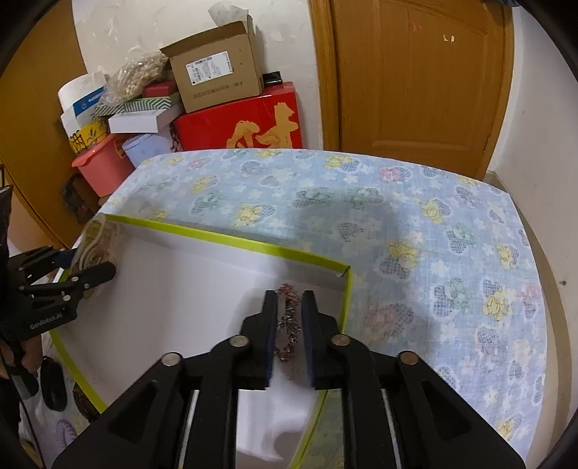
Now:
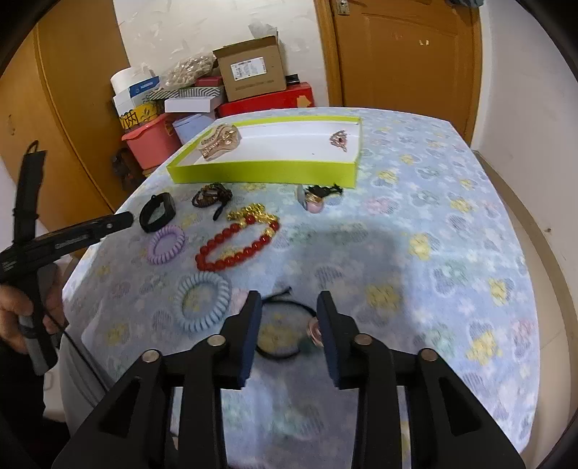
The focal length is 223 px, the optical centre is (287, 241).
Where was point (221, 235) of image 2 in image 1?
out of view
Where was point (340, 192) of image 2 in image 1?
out of view
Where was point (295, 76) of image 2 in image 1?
[276, 74]
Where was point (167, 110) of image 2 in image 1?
[112, 131]
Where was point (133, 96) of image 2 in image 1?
[78, 114]
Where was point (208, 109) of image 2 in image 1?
[155, 129]
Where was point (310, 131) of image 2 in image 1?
[230, 266]
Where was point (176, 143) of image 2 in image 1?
[127, 168]
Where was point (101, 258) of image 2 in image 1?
out of view
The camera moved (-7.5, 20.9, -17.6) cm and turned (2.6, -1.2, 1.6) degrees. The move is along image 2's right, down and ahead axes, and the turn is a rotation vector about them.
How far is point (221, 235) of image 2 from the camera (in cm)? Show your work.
In image 1: out of view, so can't triangulate
Depth ≈ 21.2 cm
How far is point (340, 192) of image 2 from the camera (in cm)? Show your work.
In image 1: out of view, so can't triangulate
Depth ≈ 22.3 cm
